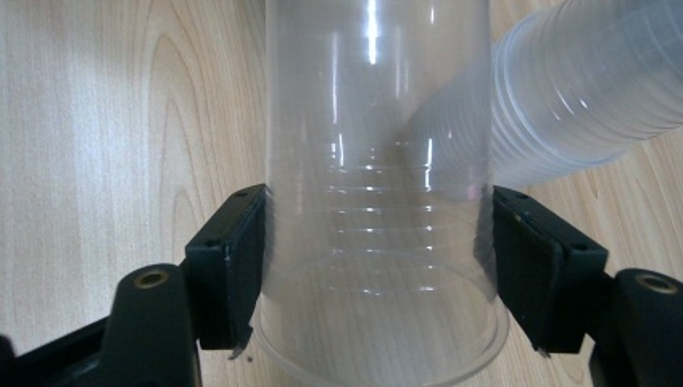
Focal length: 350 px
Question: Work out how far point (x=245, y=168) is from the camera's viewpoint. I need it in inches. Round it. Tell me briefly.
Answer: Roughly 8 in.

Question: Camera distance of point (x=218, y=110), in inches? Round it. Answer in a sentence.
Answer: The depth is 8 in.

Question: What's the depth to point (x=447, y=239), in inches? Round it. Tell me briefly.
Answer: 3 in.

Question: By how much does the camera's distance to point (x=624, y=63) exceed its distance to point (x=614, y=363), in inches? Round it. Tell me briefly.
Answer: Just about 2 in.

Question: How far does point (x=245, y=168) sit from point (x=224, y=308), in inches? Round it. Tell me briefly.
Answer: Estimated: 5 in.

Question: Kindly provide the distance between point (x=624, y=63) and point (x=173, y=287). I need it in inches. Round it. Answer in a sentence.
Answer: It comes to 5 in.

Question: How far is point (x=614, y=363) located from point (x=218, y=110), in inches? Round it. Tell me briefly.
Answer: ~8 in

